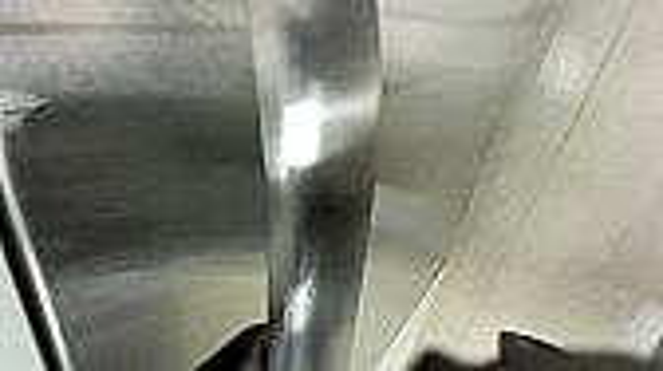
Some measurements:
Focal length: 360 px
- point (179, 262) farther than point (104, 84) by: 45 mm.
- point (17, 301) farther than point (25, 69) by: 23 mm.
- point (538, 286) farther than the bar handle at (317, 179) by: 663 mm.
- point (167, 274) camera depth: 141 mm.
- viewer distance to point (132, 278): 129 mm.
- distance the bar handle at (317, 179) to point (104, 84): 64 mm.
